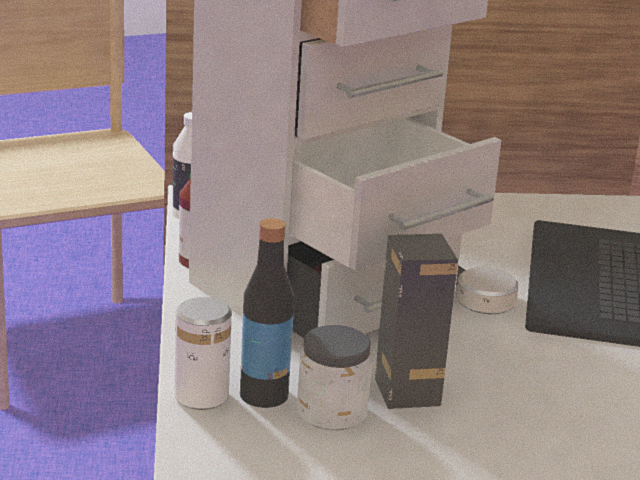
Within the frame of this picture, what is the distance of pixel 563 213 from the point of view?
2.20 meters

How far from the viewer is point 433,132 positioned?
1810mm

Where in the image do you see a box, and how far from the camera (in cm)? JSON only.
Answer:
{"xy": [415, 320], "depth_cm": 158.3}

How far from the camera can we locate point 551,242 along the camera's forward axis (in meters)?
2.06

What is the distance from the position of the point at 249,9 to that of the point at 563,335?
0.61m

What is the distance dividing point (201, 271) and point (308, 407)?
0.36 meters

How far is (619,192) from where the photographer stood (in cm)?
243.5

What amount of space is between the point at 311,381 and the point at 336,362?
0.04 metres

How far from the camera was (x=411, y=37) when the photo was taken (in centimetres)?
171.2

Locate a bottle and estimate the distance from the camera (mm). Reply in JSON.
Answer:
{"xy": [267, 323], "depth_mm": 1568}

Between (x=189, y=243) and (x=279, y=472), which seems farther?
(x=189, y=243)

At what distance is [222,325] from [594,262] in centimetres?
69.2

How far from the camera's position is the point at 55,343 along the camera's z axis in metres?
3.18

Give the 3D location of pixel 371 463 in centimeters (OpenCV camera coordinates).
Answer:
(5.9, 25.4, 152.7)

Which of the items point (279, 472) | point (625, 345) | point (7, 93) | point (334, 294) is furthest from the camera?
point (7, 93)

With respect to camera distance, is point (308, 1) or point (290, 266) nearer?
point (308, 1)

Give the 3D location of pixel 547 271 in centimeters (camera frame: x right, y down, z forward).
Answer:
(33.4, 4.6, 197.3)

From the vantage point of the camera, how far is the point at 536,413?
5.391ft

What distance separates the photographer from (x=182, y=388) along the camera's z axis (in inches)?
62.88
